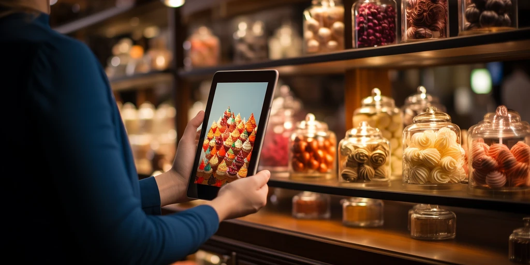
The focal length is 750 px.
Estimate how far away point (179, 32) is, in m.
1.994
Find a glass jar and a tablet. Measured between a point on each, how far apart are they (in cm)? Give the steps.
Glass jar: at (384, 123), depth: about 153.7 cm
Tablet: at (232, 130), depth: about 122.6 cm
Offset in the image plane: about 30.1 cm
Depth offset = 153.7 - 122.6 = 31.1 cm
Distance = sqrt(offset in the image plane^2 + depth offset^2) = sqrt(30.1^2 + 31.1^2) = 43.3 cm
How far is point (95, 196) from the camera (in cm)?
94.0
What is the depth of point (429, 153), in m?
1.316
